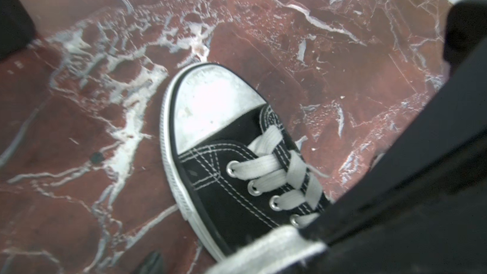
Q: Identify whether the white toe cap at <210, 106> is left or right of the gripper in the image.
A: Looks like left.
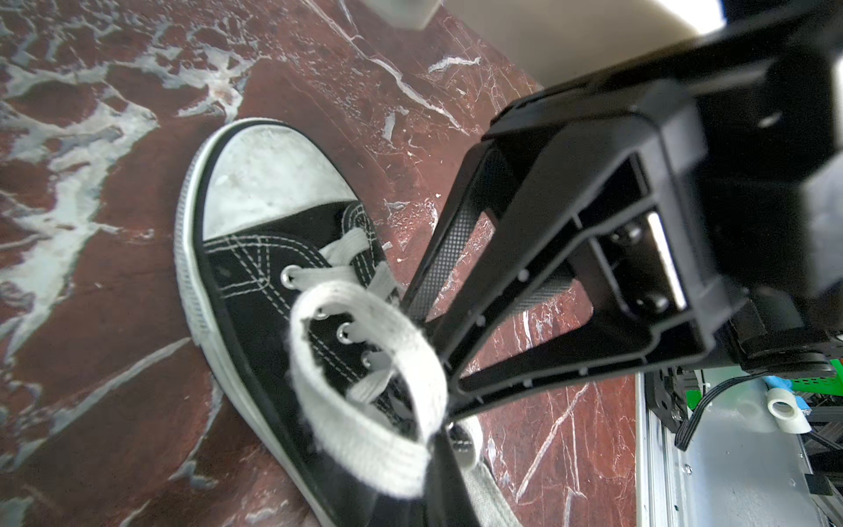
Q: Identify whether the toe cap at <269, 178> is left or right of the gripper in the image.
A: Looks like left.
